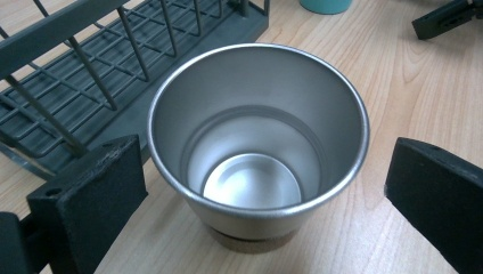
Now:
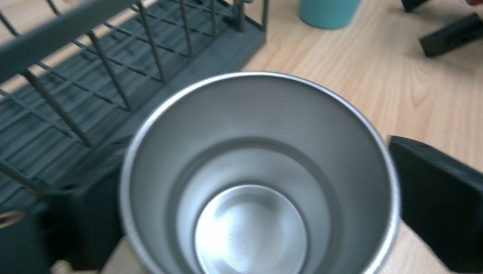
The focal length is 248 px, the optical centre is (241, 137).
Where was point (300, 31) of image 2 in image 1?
[300, 16]
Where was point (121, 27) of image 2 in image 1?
[136, 11]
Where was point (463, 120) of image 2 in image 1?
[449, 95]
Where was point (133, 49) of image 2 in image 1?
[147, 31]
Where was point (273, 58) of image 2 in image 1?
[275, 41]
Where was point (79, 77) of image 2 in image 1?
[100, 54]
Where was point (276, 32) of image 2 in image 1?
[278, 17]
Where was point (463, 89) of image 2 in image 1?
[451, 68]
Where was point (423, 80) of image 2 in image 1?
[414, 60]
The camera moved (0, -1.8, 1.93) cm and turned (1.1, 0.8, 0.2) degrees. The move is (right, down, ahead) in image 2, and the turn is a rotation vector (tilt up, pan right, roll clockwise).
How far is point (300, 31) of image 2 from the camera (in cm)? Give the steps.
Match in image 1: (300, 16)
Lens distortion: small
Without the rotation = (300, 16) rotated by (-1.1, -0.8, -0.2) degrees = (295, 22)
Disparity in y = 22 − 31 = -9 px, too small to triangulate
Depth by eye ≈ 25.8 cm
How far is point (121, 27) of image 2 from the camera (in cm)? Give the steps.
Match in image 1: (136, 11)
Lens distortion: small
Without the rotation = (136, 11) rotated by (-1.1, -0.8, -0.2) degrees = (132, 17)
Disparity in x = 132 − 121 = 11 px
Pixels from centre = 132 − 241 = -109 px
Depth = (focal length × move right − pixels from centre × move ahead) ÷ disparity = (248 × 0 − (-109) × 1.93) ÷ 11 = (0 − (-210.37)) ÷ 11 = 210.37 ÷ 11 = 19.1 cm
